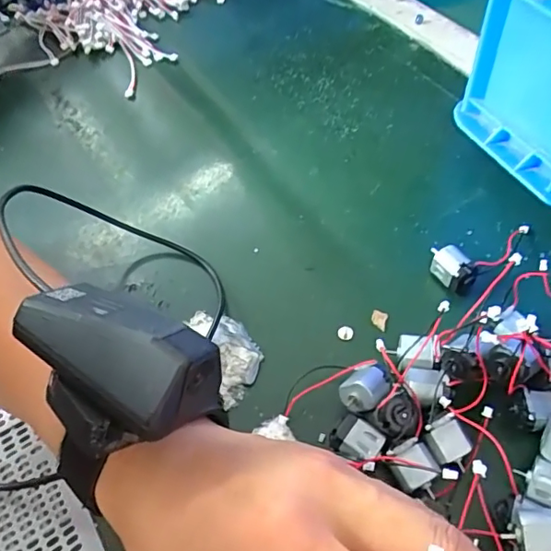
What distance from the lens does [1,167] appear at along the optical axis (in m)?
0.427

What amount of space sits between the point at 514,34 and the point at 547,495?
233 millimetres

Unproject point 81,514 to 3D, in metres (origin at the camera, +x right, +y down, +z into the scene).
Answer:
(-0.092, 0.113, 0.252)

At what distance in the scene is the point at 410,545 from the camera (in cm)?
14.3

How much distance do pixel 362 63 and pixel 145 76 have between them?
184 mm

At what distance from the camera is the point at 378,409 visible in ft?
0.814

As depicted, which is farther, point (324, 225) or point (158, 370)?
point (324, 225)

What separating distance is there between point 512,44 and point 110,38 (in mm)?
335

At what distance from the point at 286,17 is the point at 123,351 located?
16.48 inches

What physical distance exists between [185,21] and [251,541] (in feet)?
1.616

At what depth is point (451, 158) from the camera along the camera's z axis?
35.7cm

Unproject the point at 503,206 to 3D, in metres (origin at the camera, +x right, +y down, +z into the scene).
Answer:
(0.140, -0.042, 0.328)

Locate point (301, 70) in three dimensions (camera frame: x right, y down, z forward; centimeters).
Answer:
(2.1, -16.7, 43.6)

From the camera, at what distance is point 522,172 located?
1.045ft

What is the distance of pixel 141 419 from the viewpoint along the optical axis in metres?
0.158

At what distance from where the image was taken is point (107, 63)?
0.469 metres

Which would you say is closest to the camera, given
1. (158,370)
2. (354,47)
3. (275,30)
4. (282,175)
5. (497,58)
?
(158,370)

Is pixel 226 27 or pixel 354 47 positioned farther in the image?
pixel 226 27

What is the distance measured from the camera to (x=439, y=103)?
0.395 metres

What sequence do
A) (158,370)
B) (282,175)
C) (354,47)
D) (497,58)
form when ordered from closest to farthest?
(158,370), (497,58), (282,175), (354,47)

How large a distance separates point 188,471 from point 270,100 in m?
0.332

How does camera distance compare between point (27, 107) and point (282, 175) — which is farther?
point (27, 107)

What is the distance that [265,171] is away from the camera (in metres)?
0.385
